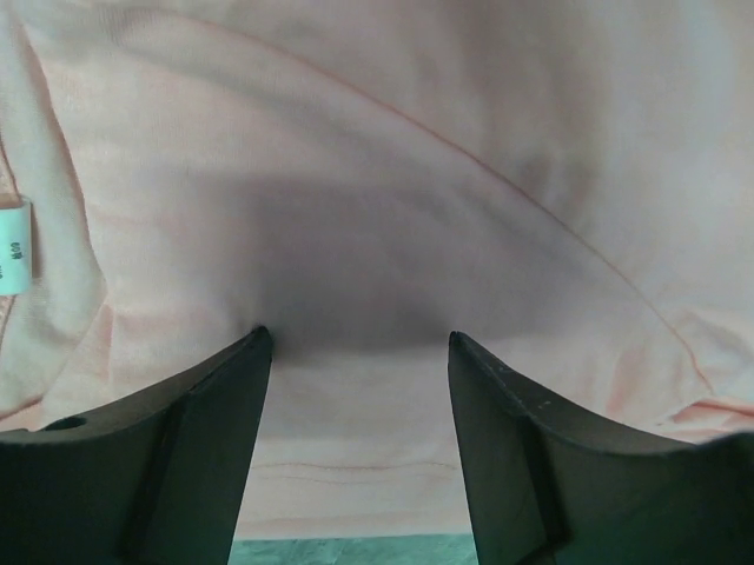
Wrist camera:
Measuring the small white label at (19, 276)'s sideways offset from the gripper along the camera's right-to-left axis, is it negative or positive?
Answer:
positive
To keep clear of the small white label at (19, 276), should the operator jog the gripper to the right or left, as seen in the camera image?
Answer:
right
